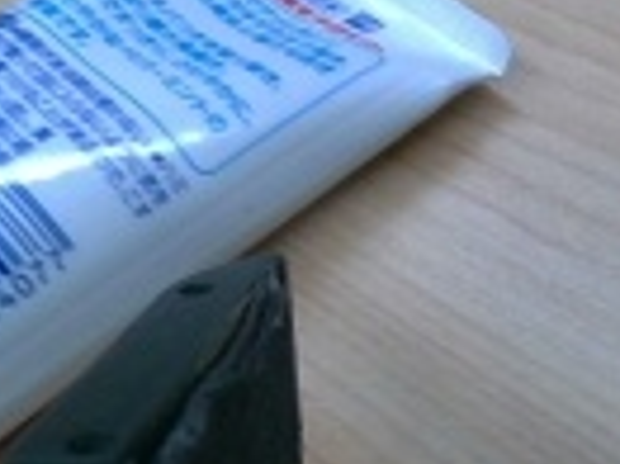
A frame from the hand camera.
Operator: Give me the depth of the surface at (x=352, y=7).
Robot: approx. 15.9 cm
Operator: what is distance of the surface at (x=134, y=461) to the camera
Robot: approx. 6.7 cm
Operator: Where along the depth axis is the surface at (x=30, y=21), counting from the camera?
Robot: approx. 14.4 cm
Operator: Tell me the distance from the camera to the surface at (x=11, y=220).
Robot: approx. 12.6 cm
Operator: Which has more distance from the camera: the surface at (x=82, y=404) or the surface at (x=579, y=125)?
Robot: the surface at (x=579, y=125)
